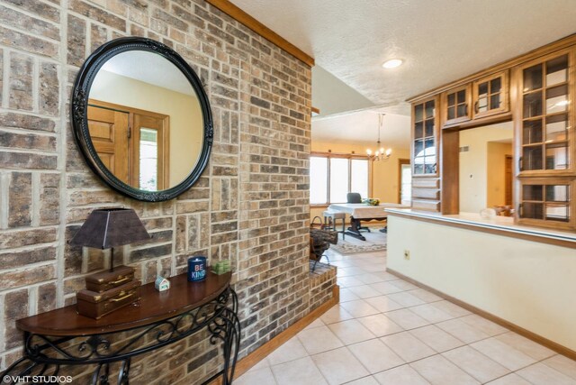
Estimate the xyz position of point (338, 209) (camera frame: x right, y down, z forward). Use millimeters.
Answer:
(1179, 397, 6121)

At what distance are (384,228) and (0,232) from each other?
24.6ft

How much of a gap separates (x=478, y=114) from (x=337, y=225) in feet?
16.8

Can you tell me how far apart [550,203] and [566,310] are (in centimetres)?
81

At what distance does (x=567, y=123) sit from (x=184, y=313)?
294 cm

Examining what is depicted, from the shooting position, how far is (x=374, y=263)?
4230 mm

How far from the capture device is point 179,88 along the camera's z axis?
1.41 metres

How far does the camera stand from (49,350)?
0.99m

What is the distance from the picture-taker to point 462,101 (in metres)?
2.83

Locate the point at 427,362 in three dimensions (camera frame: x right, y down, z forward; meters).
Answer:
(1.00, 1.22, 1.89)

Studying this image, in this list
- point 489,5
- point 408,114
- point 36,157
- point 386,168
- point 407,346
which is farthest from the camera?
point 386,168

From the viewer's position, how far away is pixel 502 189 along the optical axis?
20.6ft

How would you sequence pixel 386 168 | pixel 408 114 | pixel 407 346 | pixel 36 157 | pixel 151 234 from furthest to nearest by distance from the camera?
1. pixel 386 168
2. pixel 408 114
3. pixel 407 346
4. pixel 151 234
5. pixel 36 157

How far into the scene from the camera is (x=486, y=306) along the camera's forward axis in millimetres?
2510

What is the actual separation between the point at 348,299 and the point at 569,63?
277cm

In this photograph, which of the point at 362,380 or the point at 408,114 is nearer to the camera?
the point at 362,380

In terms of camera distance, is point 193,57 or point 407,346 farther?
point 407,346

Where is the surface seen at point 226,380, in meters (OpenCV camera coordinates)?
(-0.34, 1.03, 1.45)

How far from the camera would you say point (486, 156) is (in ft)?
19.9

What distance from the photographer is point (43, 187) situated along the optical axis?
995 mm

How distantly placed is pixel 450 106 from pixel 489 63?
0.57 m

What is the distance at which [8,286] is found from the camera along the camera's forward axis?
921mm

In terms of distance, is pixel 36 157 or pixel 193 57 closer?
pixel 36 157
